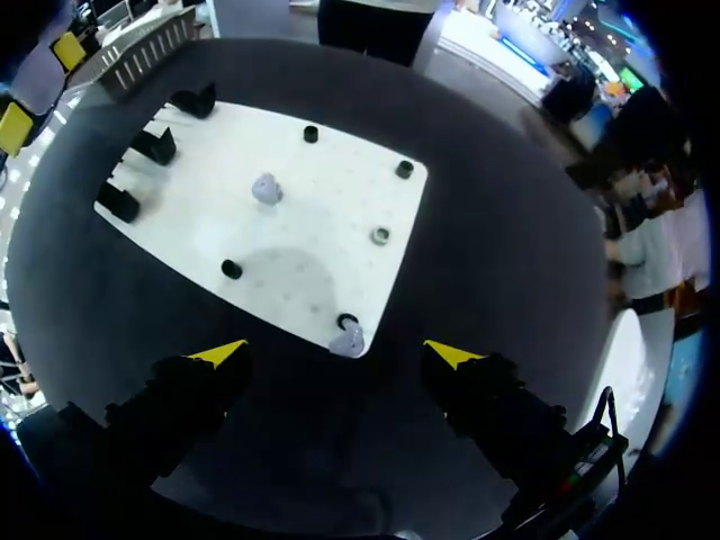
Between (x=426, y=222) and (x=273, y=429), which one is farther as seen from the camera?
(x=426, y=222)

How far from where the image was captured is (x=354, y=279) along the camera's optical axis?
15.2cm

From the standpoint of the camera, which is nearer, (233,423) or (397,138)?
(233,423)

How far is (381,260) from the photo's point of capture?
0.516 feet

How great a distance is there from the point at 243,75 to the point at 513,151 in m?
0.33

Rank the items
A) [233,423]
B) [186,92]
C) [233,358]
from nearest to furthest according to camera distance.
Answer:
[233,358]
[233,423]
[186,92]

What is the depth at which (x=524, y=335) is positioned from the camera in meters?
0.16

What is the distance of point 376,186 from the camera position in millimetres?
170

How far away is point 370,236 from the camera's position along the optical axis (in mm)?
160

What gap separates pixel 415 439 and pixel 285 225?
182 millimetres

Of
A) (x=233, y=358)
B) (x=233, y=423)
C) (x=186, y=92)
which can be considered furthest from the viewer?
(x=186, y=92)

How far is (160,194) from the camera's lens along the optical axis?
0.15 meters

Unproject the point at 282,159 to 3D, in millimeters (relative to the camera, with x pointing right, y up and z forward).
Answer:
(-49, 80, 167)

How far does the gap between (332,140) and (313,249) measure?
95 millimetres

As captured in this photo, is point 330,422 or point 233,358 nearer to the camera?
point 233,358

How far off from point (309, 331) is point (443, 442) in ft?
0.46

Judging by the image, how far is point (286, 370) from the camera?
0.456 ft

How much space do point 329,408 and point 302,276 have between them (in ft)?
0.30

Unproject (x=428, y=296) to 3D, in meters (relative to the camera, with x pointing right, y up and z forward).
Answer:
(0.058, -0.024, 0.161)

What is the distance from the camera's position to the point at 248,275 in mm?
145

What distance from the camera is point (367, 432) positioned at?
0.439 ft

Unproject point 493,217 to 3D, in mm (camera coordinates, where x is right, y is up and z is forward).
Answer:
(133, 41, 184)

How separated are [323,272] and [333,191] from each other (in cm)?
5.9
